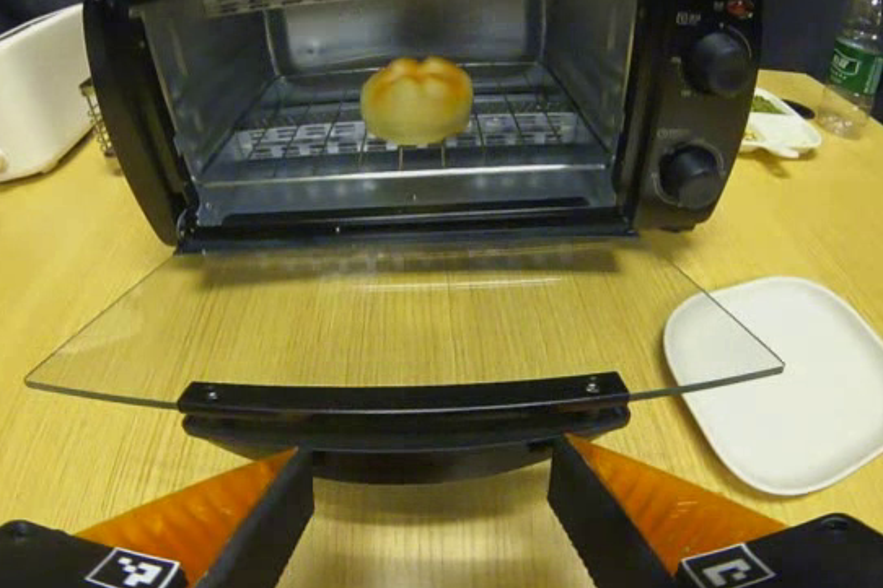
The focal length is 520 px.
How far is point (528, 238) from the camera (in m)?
0.282
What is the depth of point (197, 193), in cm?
28.5
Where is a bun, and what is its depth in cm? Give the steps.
Position in the image: (417, 93)
Opposite edges: (360, 100), (471, 100)
Span in pixels = 471 − 360 = 111 px
Real span ≈ 6.8 cm
Depth = focal length × real span / span in pixels = 520 × 6.8 / 111 = 31.9 cm
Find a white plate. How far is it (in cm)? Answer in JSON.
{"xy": [802, 424], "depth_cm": 18.0}
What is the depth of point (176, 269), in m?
0.296
